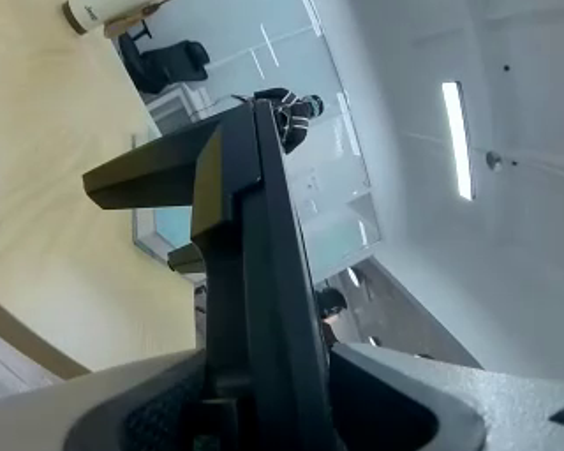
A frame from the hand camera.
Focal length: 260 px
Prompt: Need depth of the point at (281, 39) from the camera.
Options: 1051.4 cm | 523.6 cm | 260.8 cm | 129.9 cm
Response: 260.8 cm

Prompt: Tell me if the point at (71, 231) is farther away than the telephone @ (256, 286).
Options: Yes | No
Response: Yes

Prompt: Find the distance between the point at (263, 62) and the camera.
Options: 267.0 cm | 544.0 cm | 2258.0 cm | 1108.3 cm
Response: 267.0 cm

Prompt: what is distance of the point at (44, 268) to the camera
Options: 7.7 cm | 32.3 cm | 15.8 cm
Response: 15.8 cm

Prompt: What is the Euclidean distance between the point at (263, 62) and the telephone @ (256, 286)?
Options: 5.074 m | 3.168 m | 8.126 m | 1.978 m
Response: 3.168 m

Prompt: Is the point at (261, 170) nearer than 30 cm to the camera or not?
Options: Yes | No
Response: Yes

